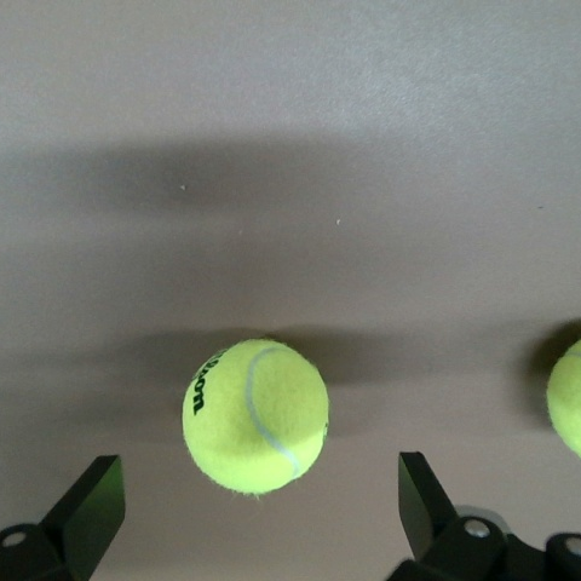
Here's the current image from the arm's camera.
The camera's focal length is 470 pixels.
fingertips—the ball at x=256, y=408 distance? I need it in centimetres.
2.8
